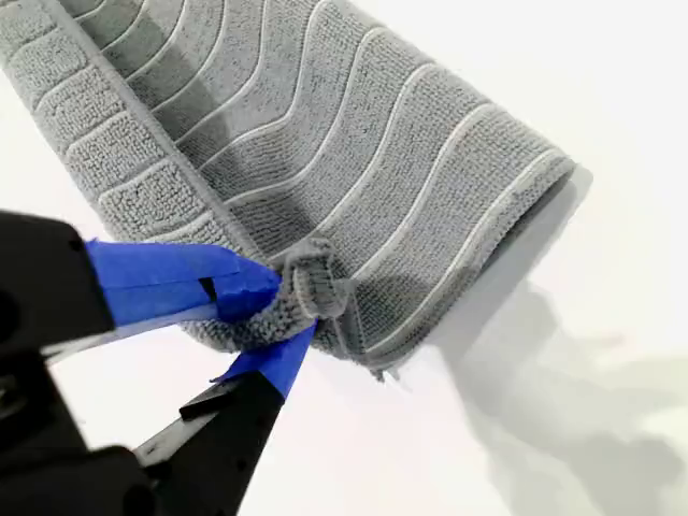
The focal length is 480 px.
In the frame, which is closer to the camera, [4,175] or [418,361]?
[418,361]

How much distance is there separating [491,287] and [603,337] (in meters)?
0.040

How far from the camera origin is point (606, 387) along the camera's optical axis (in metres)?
0.167

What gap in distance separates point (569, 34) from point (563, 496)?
0.164 metres

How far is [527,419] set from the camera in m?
0.186

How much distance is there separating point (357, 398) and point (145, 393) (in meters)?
0.199

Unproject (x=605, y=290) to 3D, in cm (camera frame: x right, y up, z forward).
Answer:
(8.4, -1.1, 15.9)

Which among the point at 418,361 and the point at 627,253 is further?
the point at 418,361

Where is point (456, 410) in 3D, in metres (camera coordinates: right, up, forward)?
(0.045, -0.063, 0.202)

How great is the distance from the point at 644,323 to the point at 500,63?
9.6 cm

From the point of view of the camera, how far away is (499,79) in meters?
0.163

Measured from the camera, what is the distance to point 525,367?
181mm

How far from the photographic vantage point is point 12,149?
0.371 metres

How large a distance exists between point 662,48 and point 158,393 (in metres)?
0.342

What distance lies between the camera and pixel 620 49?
0.464 feet

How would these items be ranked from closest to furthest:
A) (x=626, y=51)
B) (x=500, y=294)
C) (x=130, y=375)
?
(x=626, y=51), (x=500, y=294), (x=130, y=375)

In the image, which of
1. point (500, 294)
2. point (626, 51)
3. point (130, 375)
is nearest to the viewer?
point (626, 51)

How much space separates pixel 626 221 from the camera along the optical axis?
0.151m

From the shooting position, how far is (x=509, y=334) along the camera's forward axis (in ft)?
0.595

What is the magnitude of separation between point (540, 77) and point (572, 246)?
56 mm

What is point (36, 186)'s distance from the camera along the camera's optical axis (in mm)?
362

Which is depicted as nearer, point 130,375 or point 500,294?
point 500,294

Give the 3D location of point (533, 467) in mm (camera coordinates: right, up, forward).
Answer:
(72, -81, 190)
